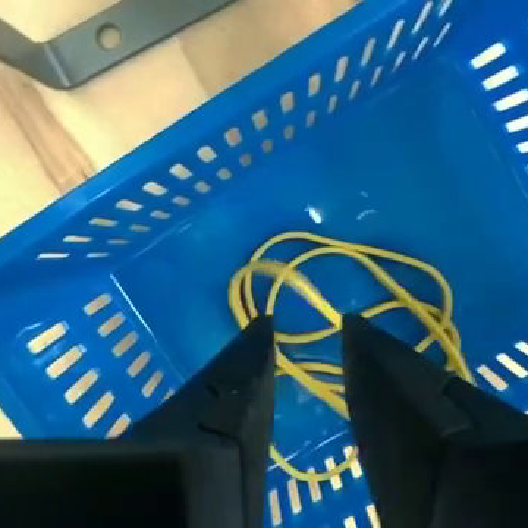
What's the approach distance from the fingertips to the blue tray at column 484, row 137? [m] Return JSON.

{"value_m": 0.053}

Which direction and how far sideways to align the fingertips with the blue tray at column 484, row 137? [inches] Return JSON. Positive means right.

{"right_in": 2.1}

